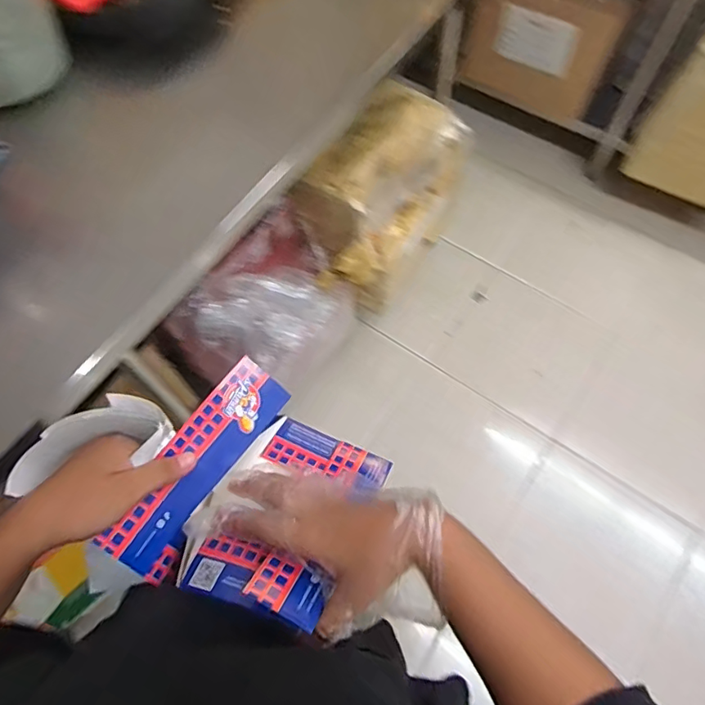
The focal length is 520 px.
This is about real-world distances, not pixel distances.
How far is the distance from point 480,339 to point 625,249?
1.952 ft

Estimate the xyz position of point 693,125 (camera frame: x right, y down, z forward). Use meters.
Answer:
(0.866, -0.576, 1.329)

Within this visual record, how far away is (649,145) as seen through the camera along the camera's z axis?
4.693 feet

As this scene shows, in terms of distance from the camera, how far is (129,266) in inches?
40.11

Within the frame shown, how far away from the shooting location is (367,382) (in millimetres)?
1454

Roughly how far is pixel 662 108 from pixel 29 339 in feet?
5.156

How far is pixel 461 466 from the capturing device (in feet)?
4.567

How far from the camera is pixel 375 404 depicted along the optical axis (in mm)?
1444

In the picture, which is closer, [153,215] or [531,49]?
[153,215]

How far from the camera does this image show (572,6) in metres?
1.416

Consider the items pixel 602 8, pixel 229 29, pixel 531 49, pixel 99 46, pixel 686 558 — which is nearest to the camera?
pixel 99 46

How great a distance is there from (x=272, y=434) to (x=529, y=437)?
104.6 centimetres

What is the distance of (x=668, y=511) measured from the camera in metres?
1.250

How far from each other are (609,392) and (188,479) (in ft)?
3.973

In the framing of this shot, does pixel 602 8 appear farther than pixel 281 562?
Yes

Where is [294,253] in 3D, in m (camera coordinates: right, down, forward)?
(-0.125, -0.213, 1.134)

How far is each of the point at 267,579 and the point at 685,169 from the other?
5.066 ft

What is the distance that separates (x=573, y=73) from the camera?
1.488 metres

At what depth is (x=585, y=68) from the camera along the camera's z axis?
1.473 m

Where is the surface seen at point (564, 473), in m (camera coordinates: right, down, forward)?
(0.543, 0.311, 1.341)

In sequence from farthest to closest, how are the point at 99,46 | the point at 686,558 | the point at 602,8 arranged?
the point at 602,8
the point at 686,558
the point at 99,46

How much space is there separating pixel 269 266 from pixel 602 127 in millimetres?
1126
